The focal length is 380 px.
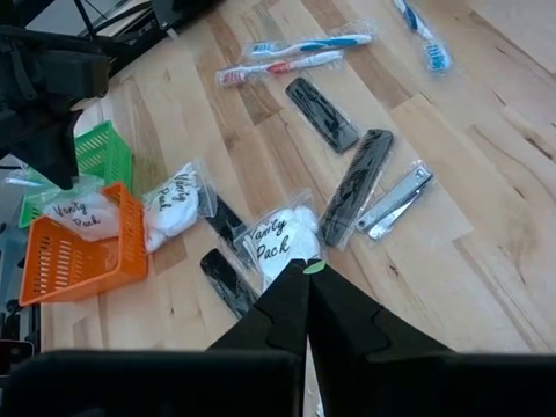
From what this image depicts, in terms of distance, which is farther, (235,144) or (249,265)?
(235,144)

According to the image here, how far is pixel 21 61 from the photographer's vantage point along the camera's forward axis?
32.1 centimetres

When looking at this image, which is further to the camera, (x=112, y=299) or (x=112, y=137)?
(x=112, y=137)

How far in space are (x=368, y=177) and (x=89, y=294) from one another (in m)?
0.35

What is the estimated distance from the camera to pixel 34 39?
1.074ft

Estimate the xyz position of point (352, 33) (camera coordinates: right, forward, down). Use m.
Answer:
(0.090, 0.454, -0.211)

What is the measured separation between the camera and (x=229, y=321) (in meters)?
0.37

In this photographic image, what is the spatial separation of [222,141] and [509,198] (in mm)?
314

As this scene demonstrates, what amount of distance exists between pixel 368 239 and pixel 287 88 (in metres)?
0.22

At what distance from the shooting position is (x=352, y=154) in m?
0.39

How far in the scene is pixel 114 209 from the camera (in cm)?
43.7

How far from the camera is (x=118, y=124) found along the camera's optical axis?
58.0cm

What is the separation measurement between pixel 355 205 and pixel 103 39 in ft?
1.69

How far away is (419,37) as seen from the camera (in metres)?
0.41

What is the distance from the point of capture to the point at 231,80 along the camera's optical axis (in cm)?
50.5

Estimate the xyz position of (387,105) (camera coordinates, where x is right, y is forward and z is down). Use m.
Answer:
(0.114, 0.393, -0.106)

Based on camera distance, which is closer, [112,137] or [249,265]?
[249,265]

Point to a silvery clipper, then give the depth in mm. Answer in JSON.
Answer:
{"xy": [397, 200], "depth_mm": 345}
